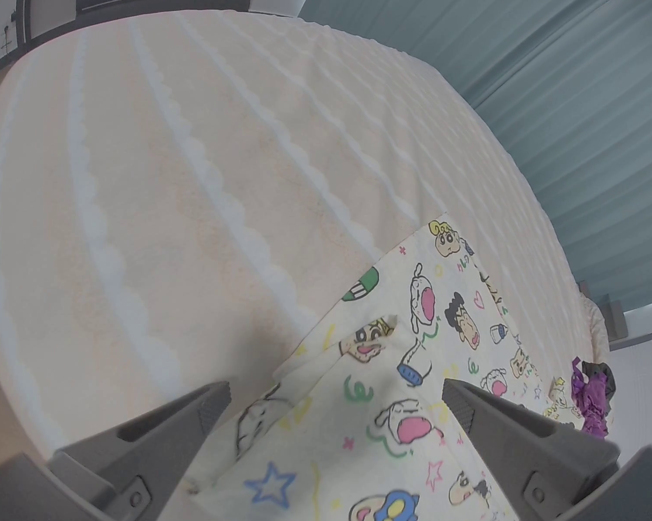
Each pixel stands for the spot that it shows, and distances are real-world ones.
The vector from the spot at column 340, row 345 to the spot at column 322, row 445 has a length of 57 mm.
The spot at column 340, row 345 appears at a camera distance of 127 mm.
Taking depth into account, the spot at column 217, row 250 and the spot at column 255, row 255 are 23 mm apart.
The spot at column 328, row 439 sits 98 mm from the camera.
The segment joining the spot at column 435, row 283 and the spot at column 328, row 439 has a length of 159 mm.
